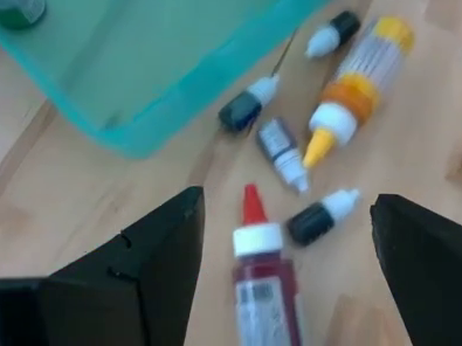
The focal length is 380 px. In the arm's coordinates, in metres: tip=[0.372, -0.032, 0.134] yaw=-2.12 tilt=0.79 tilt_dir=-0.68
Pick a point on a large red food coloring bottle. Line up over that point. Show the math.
Large red food coloring bottle: at (269, 304)
Where the gripper would land: (254, 253)
Error right in the picture ≈ 0.007 m
Error up in the picture ≈ -0.024 m
Picture right, in the arm's axes = (cos(yaw), sin(yaw)) = (cos(-2.12), sin(-2.12)) = (-0.522, -0.853)
Picture up, in the arm's axes = (-sin(yaw), cos(yaw)) = (0.853, -0.522)
Move = error right × picture right + error up × picture up = 0.007 × (-0.522, -0.853) + (-0.024) × (0.853, -0.522) = (-0.024, 0.007) m
New position = tip + move = (0.372, -0.032) + (-0.024, 0.007) = (0.348, -0.025) m
Distance to move = √((-0.024)² + 0.007²) = 0.025 m
Lined up to begin with (within 0.02 m)? 0.025 ≥ 0.02, so no
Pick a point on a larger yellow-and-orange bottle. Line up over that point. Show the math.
Larger yellow-and-orange bottle: at (354, 92)
Where the gripper would land: (254, 253)
Error right in the picture ≈ 0.061 m
Error up in the picture ≈ 0.095 m
Picture right, in the arm's axes = (cos(yaw), sin(yaw)) = (cos(-2.12), sin(-2.12)) = (-0.522, -0.853)
Picture up, in the arm's axes = (-sin(yaw), cos(yaw)) = (0.853, -0.522)
Move = error right × picture right + error up × picture up = 0.061 × (-0.522, -0.853) + 0.095 × (0.853, -0.522) = (0.049, -0.102) m
New position = tip + move = (0.372, -0.032) + (0.049, -0.102) = (0.421, -0.134) m
Distance to move = √(0.049² + (-0.102)²) = 0.113 m
Lined up to begin with (within 0.02 m)? 0.113 ≥ 0.02, so no
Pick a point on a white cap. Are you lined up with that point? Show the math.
White cap: at (333, 118)
Where the gripper would land: (254, 253)
Error right in the picture ≈ 0.047 m
Error up in the picture ≈ 0.079 m
Picture right, in the arm's axes = (cos(yaw), sin(yaw)) = (cos(-2.12), sin(-2.12)) = (-0.522, -0.853)
Picture up, in the arm's axes = (-sin(yaw), cos(yaw)) = (0.853, -0.522)
Move = error right × picture right + error up × picture up = 0.047 × (-0.522, -0.853) + 0.079 × (0.853, -0.522) = (0.043, -0.081) m
New position = tip + move = (0.372, -0.032) + (0.043, -0.081) = (0.415, -0.113) m
Distance to move = √(0.043² + (-0.081)²) = 0.092 m
Lined up (within 0.02 m)? 0.092 ≥ 0.02, so no
